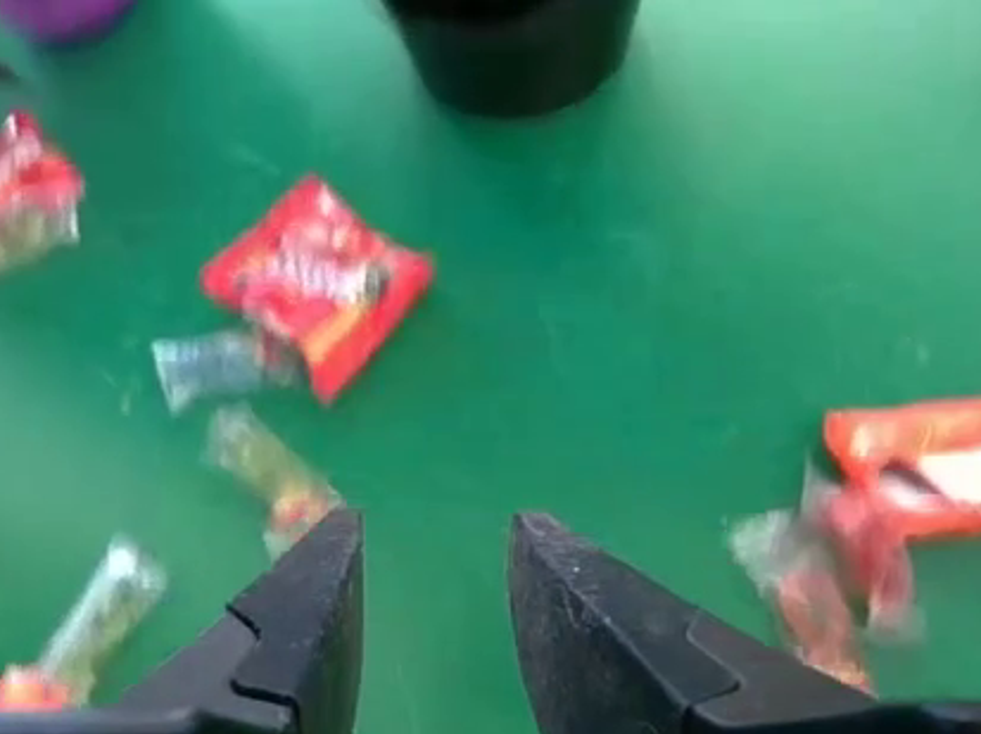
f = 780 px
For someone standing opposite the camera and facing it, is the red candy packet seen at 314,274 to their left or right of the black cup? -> Right
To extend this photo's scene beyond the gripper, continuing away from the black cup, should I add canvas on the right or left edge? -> Left
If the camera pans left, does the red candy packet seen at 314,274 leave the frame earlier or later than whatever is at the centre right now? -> Later
